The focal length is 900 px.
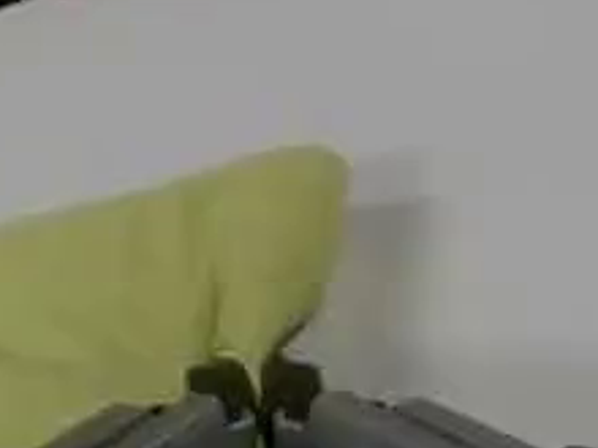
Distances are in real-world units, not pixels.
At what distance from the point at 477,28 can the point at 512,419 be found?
0.182 metres

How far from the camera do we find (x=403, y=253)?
25.7 centimetres

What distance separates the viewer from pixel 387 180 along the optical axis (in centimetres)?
28.5

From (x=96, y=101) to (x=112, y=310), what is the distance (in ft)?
0.481

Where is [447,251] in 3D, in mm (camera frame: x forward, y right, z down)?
(252, 40, 7)

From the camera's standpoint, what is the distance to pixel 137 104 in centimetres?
38.0

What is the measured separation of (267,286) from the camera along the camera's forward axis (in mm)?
262

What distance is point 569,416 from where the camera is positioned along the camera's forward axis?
19.9 cm

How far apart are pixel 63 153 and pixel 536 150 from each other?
19.1 cm

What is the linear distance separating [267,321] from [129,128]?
145mm

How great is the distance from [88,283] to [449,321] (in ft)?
0.403

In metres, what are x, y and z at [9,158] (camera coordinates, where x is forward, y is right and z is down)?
(0.378, -0.125, -0.028)

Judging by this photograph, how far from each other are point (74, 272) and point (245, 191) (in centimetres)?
6.4

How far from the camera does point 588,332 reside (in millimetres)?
216

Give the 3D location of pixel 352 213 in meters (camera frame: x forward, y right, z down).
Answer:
(0.278, 0.015, -0.004)

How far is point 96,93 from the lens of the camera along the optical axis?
1.314 feet

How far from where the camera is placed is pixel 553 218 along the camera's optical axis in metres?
0.250

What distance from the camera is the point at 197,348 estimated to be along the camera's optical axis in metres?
0.253
